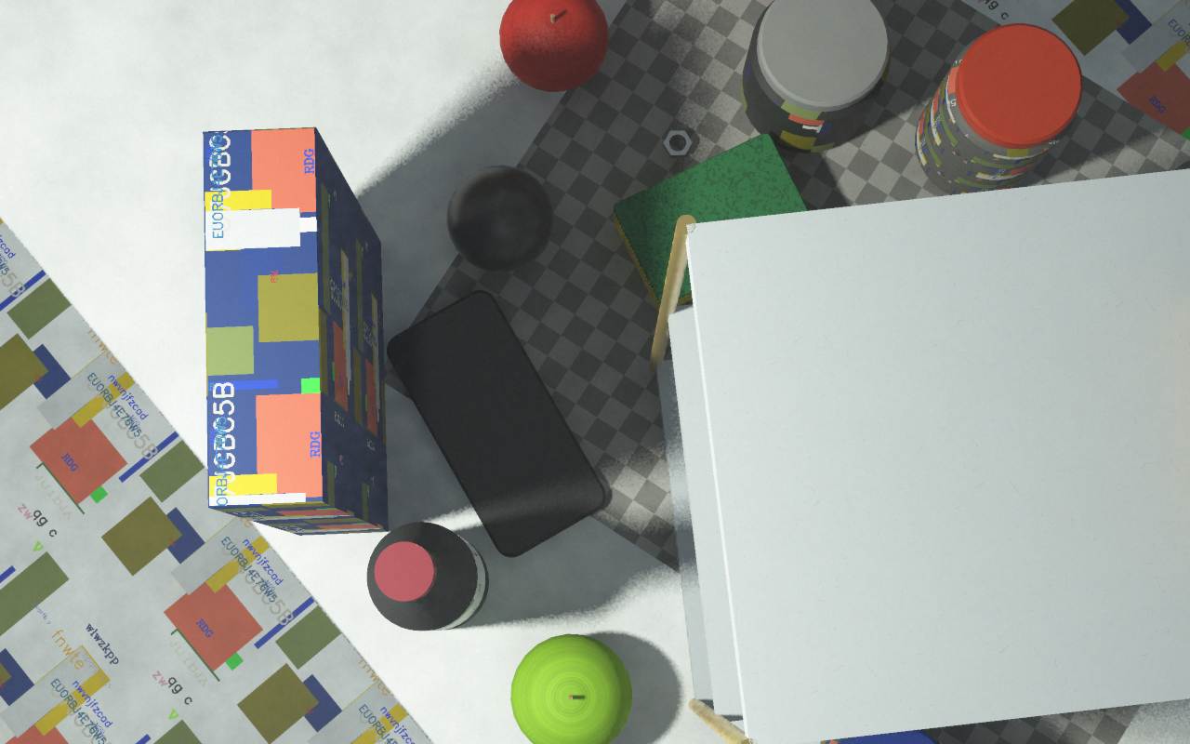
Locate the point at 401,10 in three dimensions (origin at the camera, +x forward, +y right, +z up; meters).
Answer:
(1.247, -0.126, 0.234)

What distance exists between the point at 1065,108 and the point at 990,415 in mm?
371

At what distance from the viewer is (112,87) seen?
1.24 metres

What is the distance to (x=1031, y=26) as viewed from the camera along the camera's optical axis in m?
1.10

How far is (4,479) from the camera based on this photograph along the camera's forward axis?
188.1cm

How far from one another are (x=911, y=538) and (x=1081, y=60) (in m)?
1.27

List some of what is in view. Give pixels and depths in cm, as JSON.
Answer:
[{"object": "nut", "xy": [681, 136], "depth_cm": 122.9}, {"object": "jar", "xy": [998, 110], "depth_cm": 109.3}]

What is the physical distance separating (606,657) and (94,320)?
0.39 m

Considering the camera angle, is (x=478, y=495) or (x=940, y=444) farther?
(x=478, y=495)

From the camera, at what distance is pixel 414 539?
1033 mm

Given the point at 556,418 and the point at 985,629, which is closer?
the point at 985,629

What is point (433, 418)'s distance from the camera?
120.4cm

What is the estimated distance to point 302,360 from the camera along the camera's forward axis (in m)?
0.93

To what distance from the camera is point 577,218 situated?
1229 mm

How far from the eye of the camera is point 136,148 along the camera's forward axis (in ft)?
4.05

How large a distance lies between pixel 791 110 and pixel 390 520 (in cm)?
35.4

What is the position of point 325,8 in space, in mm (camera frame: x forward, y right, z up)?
(1248, -175, 236)

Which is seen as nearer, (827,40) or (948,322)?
(948,322)
